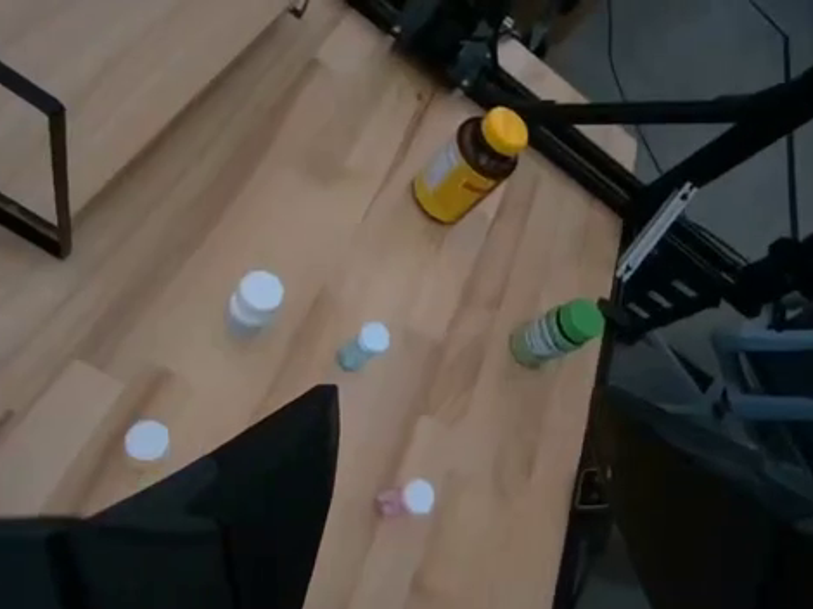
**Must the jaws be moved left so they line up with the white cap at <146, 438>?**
yes

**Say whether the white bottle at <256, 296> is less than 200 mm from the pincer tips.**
no

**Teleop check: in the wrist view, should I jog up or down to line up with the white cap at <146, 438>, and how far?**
140 mm down

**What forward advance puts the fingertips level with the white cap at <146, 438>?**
approximately 212 mm

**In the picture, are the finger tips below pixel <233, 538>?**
no

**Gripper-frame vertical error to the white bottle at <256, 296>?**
75 mm down

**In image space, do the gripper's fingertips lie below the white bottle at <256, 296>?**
yes

